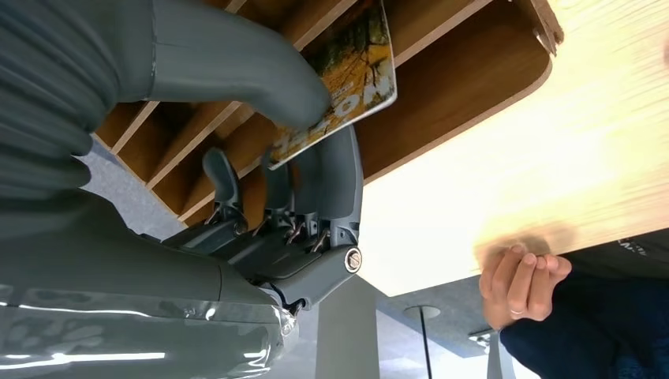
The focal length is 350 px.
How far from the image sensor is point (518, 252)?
345 millimetres

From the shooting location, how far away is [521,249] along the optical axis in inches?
13.72

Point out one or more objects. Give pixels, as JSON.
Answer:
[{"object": "slotted wooden card holder", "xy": [441, 86]}]
